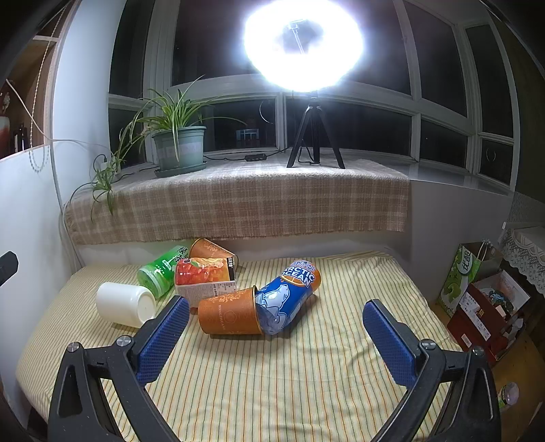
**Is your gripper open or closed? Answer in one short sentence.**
My gripper is open.

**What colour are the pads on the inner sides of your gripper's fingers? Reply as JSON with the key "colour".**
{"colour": "blue"}

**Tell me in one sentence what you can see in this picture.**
I can see cups and cans lying on a striped cloth, with a potted plant and a bright ring light on a tripod on the ledge behind, in front of dark windows.

**Distance of the spot at pixel (213, 392) from the lens in centimetres? No need to be exact.**
19 centimeters.

**How far away from the viewer does the orange paper cup seen at (228, 314) sit in centimetres? No need to be exact.**
25 centimeters.

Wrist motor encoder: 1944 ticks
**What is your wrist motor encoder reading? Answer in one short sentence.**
My wrist motor encoder reads 1944 ticks.

